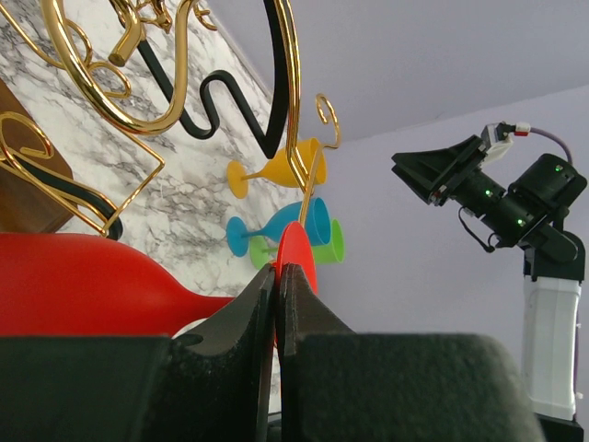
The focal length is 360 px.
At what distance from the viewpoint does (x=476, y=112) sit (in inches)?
39.52

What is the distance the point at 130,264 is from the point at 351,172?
100.4 cm

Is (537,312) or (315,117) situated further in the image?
(315,117)

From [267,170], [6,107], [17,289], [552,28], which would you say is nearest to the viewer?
[17,289]

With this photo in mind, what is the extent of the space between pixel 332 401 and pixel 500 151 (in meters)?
0.612

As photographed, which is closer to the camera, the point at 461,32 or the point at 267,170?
the point at 267,170

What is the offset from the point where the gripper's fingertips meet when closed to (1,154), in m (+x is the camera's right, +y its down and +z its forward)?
(-0.223, -0.074, 0.127)

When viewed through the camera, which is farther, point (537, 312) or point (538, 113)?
point (538, 113)

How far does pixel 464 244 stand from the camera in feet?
2.941

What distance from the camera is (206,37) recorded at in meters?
0.668

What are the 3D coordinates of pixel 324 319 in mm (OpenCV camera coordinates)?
(6, 23, 86)

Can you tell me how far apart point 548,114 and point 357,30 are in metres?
0.558

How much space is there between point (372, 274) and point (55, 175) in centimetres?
79.6

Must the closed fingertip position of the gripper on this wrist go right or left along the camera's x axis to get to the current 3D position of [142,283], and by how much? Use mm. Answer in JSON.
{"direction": "left", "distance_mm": 50}

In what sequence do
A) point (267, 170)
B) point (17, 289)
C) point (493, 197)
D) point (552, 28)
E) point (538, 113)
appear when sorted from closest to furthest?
point (17, 289) < point (493, 197) < point (267, 170) < point (552, 28) < point (538, 113)

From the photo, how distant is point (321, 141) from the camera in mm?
1133

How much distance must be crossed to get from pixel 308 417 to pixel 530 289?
57.4 cm

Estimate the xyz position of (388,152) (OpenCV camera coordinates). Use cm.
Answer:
(27.0, -21.8, 107.0)

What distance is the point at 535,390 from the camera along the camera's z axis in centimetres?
46.9

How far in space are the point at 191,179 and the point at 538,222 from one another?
50.5cm

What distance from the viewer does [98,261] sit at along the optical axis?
0.429 feet

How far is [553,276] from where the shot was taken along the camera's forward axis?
47.7 cm

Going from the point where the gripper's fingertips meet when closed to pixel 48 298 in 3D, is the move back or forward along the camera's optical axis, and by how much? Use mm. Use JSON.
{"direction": "back", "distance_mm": 33}

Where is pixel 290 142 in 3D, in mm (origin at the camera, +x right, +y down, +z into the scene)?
(-5, -53, 229)

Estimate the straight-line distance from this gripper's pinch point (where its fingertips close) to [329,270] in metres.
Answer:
0.876

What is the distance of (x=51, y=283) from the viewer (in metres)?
0.119

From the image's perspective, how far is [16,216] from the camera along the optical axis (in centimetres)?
30.0
